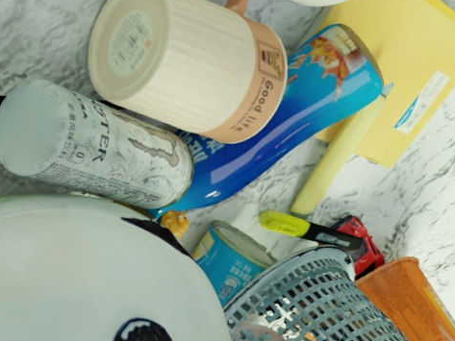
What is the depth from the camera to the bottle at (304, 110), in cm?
65.2
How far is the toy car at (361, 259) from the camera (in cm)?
88.0
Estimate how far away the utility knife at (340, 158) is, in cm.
75.9
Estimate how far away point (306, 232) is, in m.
0.81
